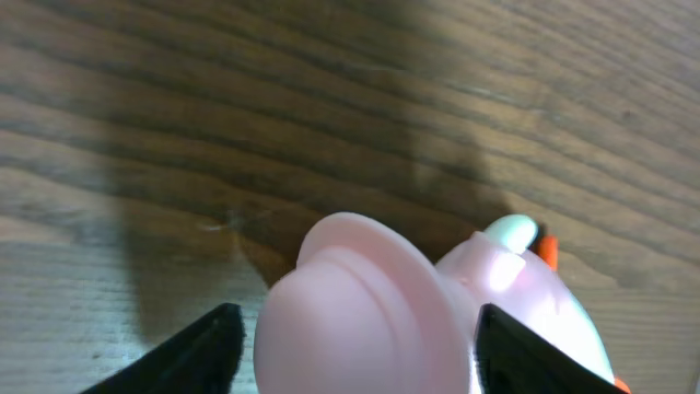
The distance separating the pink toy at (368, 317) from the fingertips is 2.5 cm.
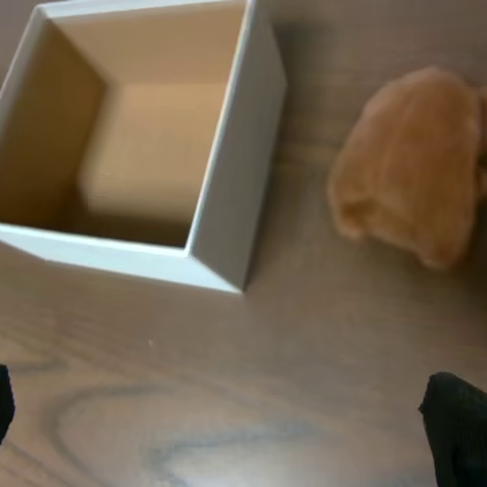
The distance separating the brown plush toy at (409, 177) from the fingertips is 18.4 cm.
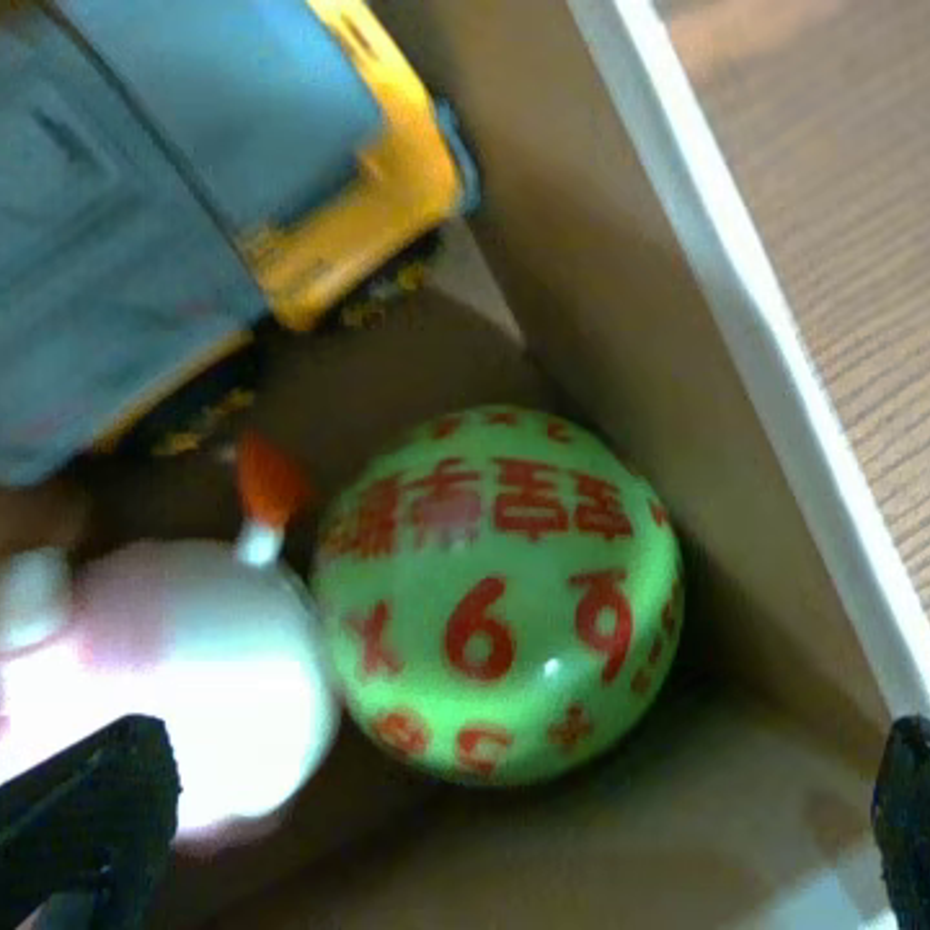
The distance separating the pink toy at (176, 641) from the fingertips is 6.6 cm.
